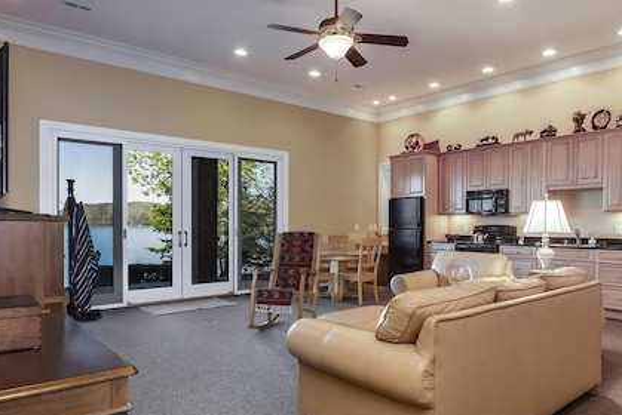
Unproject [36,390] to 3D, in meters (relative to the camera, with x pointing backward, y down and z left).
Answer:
(-1.24, 0.49, 0.72)

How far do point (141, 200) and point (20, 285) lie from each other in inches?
161

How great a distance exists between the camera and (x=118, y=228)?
6.12 m

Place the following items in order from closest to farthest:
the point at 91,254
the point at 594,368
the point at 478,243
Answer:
the point at 594,368, the point at 91,254, the point at 478,243

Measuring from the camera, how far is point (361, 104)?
870 cm

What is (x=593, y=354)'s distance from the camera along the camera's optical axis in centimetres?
277

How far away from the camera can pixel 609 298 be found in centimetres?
518

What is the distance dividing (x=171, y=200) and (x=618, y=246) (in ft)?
19.4

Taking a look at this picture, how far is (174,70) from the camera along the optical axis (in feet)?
21.6

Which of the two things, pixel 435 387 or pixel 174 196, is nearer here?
pixel 435 387

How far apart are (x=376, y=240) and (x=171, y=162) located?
10.3 ft

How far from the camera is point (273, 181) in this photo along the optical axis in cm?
767

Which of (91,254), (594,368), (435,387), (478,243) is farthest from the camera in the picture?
(478,243)

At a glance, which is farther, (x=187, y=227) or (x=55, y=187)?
(x=187, y=227)

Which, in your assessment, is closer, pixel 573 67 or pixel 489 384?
pixel 489 384

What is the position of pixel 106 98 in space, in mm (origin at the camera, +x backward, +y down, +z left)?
(-6029, -1381, 2581)

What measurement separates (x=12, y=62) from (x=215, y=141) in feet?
8.30

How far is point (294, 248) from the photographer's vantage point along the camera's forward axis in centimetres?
531

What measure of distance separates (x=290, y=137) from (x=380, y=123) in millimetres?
2283

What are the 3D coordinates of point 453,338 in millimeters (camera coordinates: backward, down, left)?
(-1815, 549, -597)

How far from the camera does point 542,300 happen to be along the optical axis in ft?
7.58

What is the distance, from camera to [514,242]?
6.32 meters

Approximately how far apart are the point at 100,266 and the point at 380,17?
4.62 m
